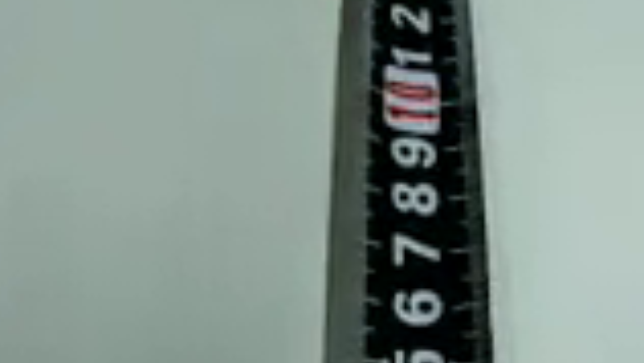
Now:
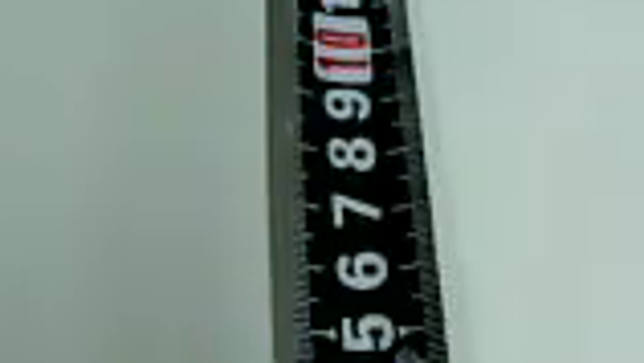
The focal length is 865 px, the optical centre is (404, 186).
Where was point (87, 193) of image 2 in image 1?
[160, 127]
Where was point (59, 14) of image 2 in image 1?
out of view
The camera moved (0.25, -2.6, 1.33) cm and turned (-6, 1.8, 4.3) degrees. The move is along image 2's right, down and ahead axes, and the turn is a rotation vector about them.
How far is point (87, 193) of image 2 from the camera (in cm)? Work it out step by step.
Match in image 1: (160, 127)
Lens distortion: too large to triangulate
Depth ~ 14.8 cm
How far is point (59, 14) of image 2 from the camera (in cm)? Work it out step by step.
Match in image 1: out of view, so can't triangulate
Depth ~ 16.1 cm
